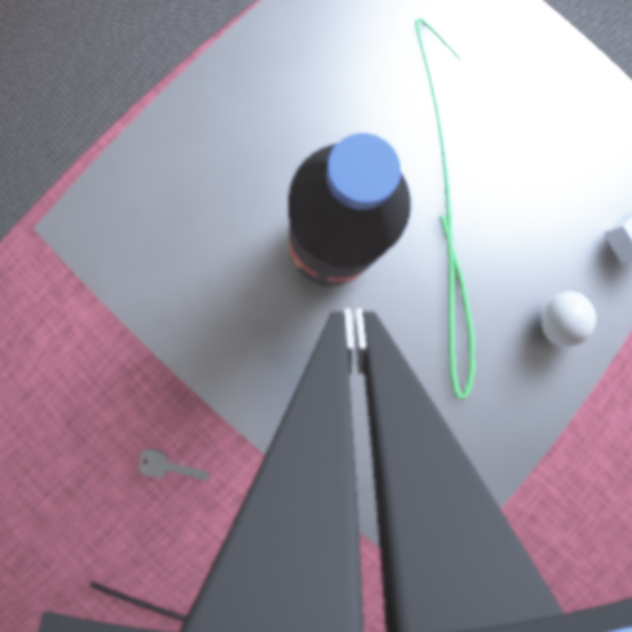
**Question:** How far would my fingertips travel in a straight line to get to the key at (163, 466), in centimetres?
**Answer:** 29.4

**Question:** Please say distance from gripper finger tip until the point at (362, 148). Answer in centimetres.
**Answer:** 9.9

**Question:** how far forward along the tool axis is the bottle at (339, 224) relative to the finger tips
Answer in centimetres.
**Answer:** 10.5

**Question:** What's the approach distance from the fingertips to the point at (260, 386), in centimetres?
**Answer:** 15.9

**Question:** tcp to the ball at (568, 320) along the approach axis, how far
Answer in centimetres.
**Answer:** 16.5

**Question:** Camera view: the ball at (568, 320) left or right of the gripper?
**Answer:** right

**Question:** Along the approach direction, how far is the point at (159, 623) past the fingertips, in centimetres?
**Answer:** 2.0

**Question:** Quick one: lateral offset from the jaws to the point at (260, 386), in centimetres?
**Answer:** 4.6 left

